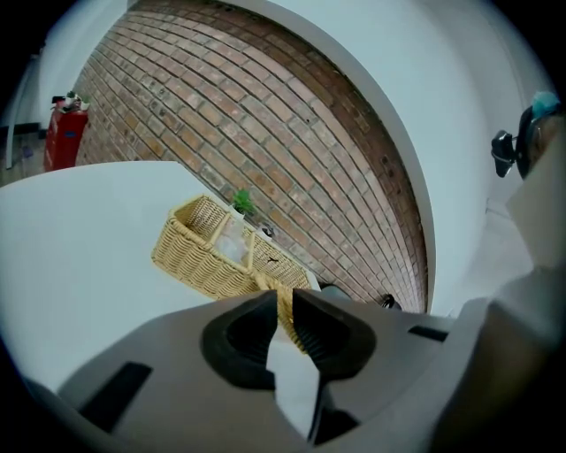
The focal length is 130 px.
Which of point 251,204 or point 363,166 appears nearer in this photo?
point 251,204

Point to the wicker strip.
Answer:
[289, 318]

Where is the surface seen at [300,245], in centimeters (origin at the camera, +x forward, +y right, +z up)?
(58.9, 7.6, -8.9)

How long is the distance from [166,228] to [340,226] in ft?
1.961

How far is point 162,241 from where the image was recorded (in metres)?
0.137

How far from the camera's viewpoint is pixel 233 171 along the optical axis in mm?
446

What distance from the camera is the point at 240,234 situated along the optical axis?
23.9cm

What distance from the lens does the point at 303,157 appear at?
45.4 cm

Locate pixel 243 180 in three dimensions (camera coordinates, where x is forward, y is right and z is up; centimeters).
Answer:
(46.2, -14.5, 16.7)

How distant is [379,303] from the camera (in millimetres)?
906

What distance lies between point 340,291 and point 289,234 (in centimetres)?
45.9

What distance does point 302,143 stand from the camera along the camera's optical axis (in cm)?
43.6

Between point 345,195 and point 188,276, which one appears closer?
point 188,276

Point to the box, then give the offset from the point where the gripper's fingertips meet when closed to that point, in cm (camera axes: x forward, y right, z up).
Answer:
(213, 252), offset (4.0, -9.3, 2.0)

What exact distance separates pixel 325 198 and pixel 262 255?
360mm

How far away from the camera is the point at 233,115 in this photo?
0.372 metres

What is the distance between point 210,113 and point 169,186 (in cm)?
30.6

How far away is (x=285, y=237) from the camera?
566 millimetres
